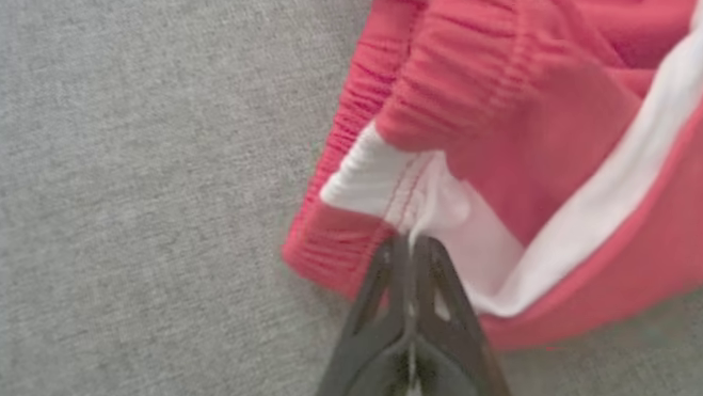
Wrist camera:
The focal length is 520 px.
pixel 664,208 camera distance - 9.6 centimeters
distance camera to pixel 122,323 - 11.8 centimeters
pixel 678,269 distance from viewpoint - 10.1 centimeters
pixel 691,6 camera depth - 12.7 centimeters
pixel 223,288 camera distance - 12.3 centimeters
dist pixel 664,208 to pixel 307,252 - 7.3 centimeters
